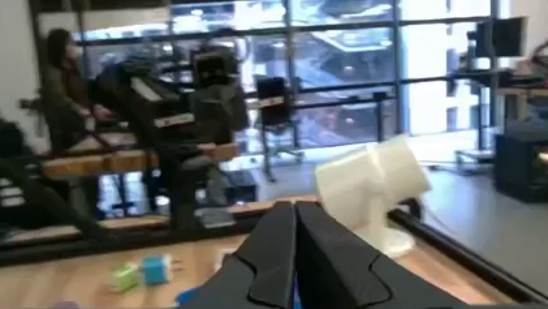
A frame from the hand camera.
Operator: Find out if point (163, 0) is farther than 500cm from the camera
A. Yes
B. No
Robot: B
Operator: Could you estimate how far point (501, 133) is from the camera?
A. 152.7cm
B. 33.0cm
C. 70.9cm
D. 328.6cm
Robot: D
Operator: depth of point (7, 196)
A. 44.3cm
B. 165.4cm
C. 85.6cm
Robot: B
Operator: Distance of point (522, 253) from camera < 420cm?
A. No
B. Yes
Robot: B
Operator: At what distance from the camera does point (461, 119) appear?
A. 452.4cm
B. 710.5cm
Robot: A
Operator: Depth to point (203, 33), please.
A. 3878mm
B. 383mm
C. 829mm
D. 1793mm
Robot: A
